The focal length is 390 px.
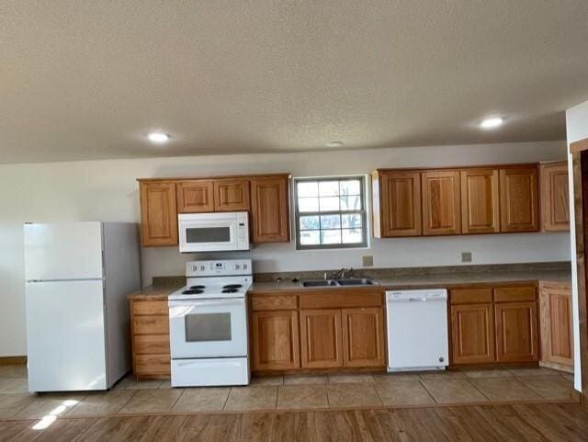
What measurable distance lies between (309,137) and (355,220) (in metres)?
1.26

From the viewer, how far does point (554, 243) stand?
4.26 metres

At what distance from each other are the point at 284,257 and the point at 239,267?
20.0 inches

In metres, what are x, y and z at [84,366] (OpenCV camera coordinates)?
(-1.88, 1.30, 3.50)

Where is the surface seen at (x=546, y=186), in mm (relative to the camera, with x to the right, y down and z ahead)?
(2497, -346, 3875)

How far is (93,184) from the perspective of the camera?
14.4 ft

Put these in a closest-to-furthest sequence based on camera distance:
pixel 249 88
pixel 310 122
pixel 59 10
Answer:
pixel 59 10 → pixel 249 88 → pixel 310 122

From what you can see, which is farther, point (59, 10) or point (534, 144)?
point (534, 144)

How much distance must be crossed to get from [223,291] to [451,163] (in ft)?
9.25

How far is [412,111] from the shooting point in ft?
9.72

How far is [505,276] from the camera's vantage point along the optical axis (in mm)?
3961

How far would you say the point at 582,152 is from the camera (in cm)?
300

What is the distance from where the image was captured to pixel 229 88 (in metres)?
2.34

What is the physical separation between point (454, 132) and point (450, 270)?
4.94ft

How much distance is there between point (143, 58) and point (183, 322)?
95.1 inches

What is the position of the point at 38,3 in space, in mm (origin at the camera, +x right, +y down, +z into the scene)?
(-941, -801, 1439)

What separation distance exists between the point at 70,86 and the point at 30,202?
2.77 m

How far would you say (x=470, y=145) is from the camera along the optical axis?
14.2 feet

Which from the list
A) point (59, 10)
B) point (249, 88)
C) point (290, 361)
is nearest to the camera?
point (59, 10)

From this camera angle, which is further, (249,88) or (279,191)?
(279,191)

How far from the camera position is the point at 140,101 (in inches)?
98.6

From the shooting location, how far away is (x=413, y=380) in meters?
3.54
